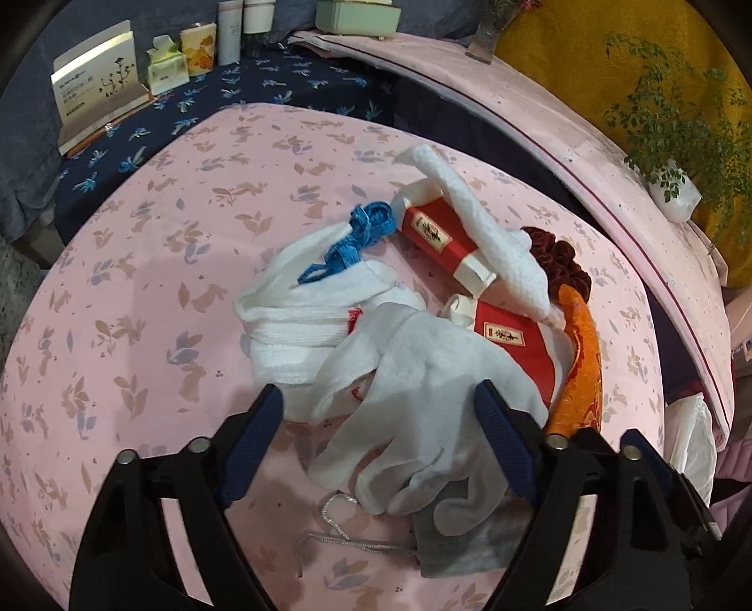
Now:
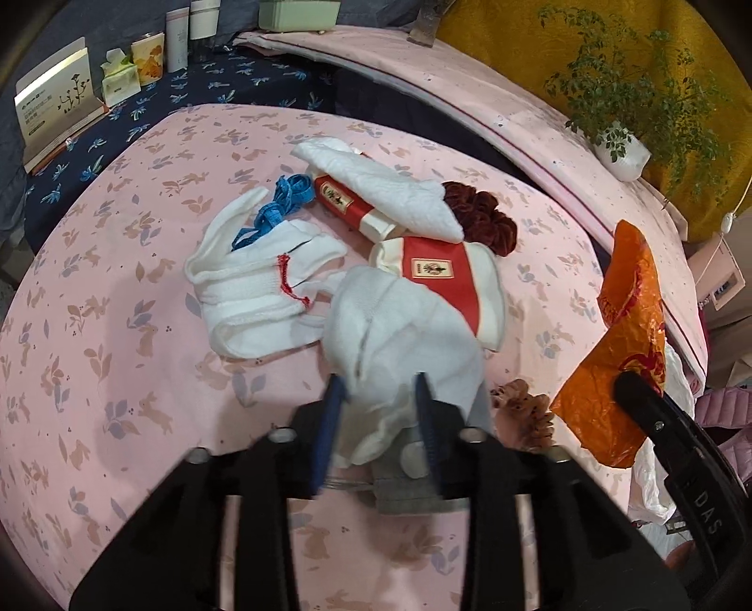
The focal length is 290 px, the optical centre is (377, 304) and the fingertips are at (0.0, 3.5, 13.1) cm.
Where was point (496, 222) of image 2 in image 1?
[572, 275]
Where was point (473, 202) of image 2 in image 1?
[552, 252]
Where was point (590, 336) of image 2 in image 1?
[641, 397]
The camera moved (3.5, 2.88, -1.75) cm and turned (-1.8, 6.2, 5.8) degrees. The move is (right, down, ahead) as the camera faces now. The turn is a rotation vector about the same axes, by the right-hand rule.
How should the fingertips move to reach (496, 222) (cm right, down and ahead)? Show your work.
In image 1: (572, 275)
Lens distortion: too large to triangulate
Depth by eye ~ 24.8 cm
Right of the camera ~ 11.2 cm
Down from the camera ~ -7.8 cm
From the fingertips = (right, down, depth) - fingertips = (11.2, -7.8, 24.8) - (0.0, 3.5, 13.1) = (11.2, -11.3, 11.7) cm
Is that point where the fingertips would close? no
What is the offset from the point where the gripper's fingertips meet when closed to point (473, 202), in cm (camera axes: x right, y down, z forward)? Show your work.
In image 1: (552, 252)
Lens distortion: too large to triangulate
Depth by eye ~ 25.5 cm
Right of the camera ~ 9.3 cm
Down from the camera ~ -9.8 cm
From the fingertips = (right, down, depth) - fingertips = (9.3, -9.8, 25.5) - (0.0, 3.5, 13.1) = (9.3, -13.3, 12.4) cm
Is that point where the fingertips would close? no
